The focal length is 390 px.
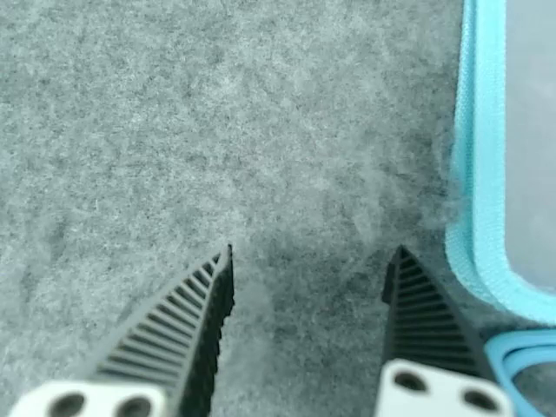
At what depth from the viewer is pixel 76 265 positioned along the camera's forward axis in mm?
146

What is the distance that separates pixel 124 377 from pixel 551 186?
15.1 centimetres

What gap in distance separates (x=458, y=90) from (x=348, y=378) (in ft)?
0.375

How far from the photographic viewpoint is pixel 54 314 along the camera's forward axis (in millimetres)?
143

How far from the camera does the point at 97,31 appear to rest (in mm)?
165

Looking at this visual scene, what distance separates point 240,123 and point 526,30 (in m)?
0.120

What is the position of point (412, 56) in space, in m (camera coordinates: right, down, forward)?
(0.054, -0.061, 0.156)

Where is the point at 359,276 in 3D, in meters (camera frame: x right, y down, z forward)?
(0.029, 0.023, 0.140)

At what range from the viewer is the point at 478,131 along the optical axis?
140 mm

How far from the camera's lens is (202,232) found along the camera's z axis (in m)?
0.146

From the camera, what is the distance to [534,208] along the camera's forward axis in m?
0.141

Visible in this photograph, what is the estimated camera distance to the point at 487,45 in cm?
14.6

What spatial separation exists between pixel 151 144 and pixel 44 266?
0.060m

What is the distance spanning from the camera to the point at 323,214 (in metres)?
0.145

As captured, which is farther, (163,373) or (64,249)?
(64,249)

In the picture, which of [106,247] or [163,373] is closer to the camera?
[163,373]

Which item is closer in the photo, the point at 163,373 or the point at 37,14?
the point at 163,373

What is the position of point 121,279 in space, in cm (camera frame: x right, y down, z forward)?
(-5.7, 2.5, 14.4)

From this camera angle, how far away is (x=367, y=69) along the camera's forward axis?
0.155 meters

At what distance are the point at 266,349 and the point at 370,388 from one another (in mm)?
37

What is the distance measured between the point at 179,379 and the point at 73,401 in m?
0.019
